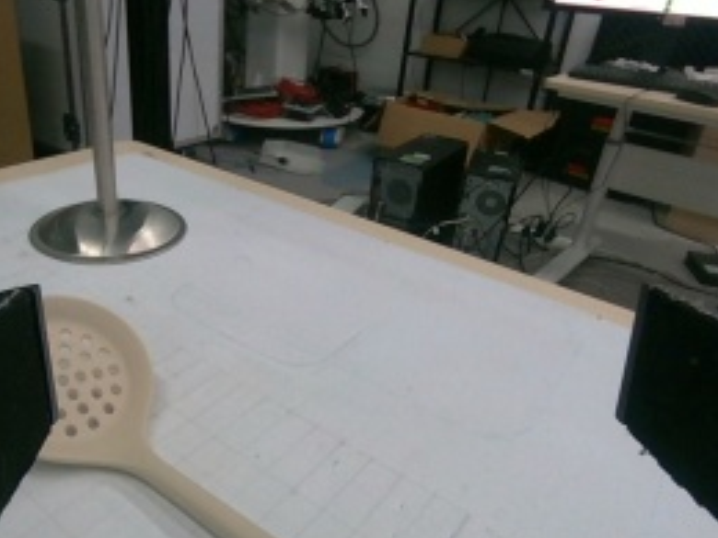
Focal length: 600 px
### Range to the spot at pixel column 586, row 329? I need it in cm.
49.7

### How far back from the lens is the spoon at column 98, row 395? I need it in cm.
33.2

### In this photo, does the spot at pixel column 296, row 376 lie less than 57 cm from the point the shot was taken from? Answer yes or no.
Yes.

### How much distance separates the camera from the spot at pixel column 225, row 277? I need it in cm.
50.1

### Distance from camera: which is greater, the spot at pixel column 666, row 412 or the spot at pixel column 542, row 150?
spot at pixel column 542, row 150

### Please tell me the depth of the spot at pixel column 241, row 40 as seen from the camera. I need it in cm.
308.9

